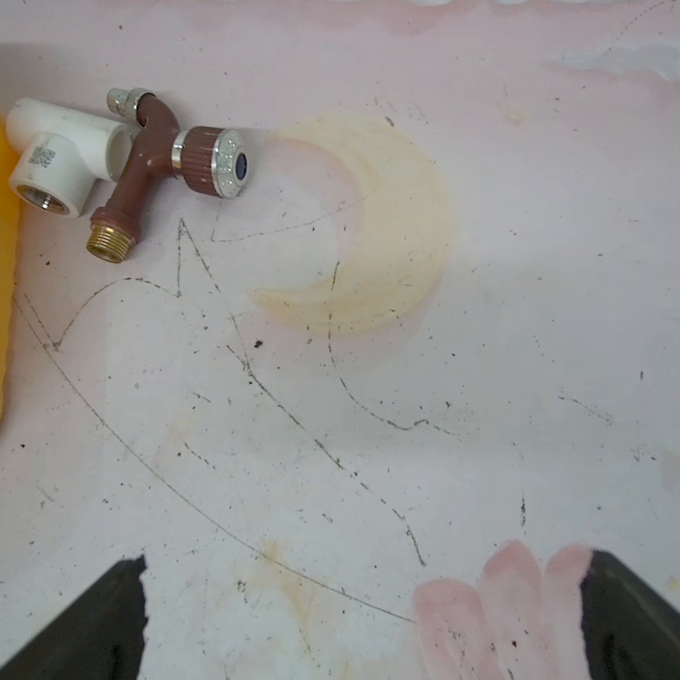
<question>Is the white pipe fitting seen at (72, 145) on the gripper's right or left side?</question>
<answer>Left.</answer>
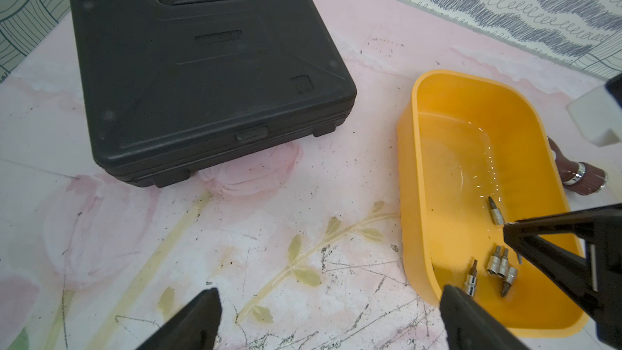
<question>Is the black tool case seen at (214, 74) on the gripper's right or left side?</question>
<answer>Left.</answer>
